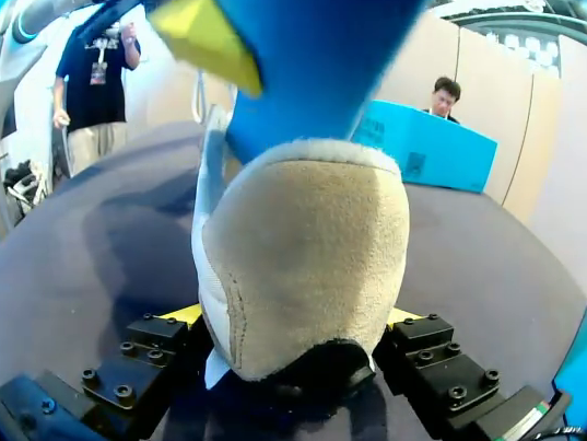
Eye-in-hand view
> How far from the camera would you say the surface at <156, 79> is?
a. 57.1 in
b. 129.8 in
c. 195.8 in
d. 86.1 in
a.
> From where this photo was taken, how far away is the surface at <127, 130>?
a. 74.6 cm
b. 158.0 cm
b.
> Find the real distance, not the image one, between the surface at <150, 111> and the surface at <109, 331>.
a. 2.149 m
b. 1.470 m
a.
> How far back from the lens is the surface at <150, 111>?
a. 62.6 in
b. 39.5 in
a.
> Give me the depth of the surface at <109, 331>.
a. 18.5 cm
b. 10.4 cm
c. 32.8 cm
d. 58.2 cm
b.
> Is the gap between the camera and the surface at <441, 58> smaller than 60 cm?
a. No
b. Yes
a.
